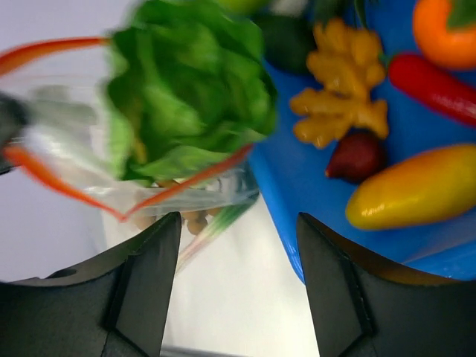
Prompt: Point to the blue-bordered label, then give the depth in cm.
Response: Not in view

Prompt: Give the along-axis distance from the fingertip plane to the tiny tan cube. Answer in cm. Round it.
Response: Can't see any tiny tan cube

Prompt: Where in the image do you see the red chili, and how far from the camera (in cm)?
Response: (x=435, y=85), 24 cm

